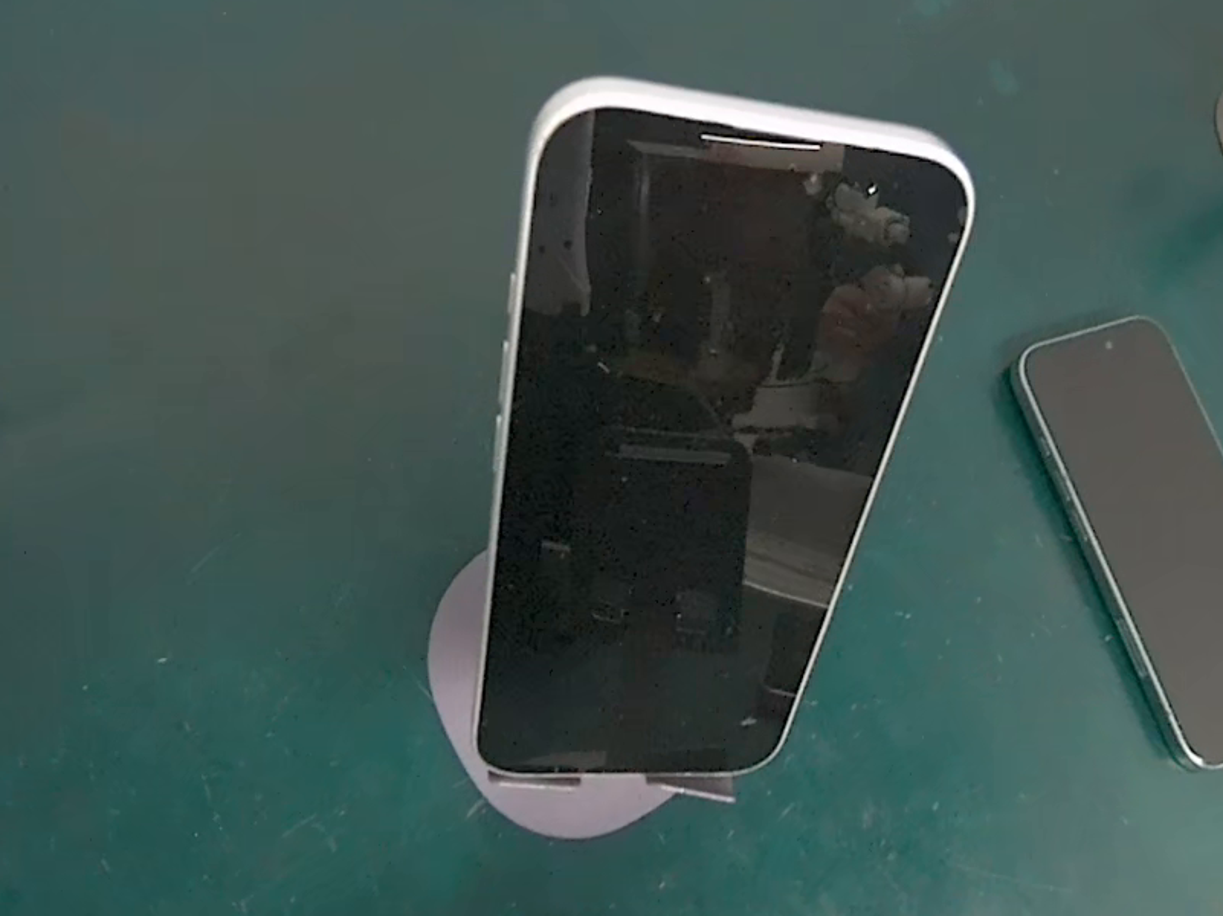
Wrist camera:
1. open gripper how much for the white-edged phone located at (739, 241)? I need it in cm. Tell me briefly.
About 7cm.
